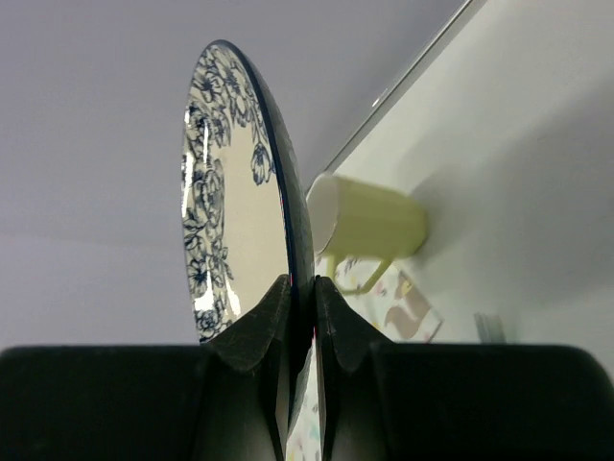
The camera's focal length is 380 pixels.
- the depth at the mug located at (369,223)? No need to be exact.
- 35 cm
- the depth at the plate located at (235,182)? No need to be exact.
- 22 cm
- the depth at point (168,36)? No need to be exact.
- 43 cm
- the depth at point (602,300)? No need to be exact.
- 23 cm
